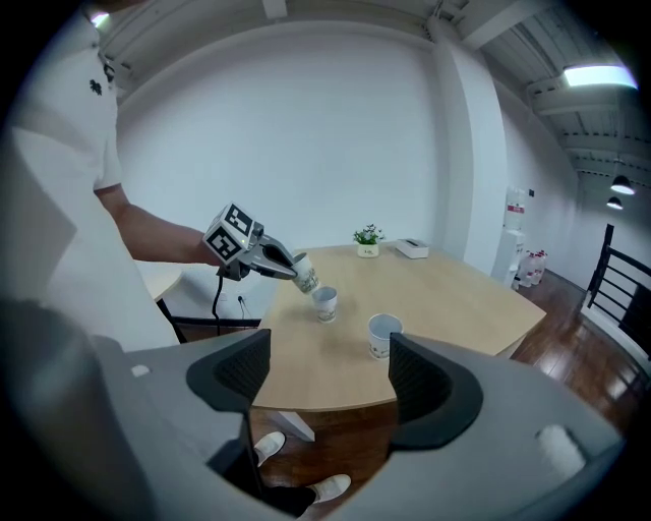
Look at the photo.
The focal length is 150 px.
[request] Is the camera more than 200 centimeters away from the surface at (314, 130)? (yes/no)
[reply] no
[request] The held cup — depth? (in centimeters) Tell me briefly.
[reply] 35.8 centimeters or so.
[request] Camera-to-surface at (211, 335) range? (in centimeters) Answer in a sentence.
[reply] I'd estimate 124.8 centimeters.
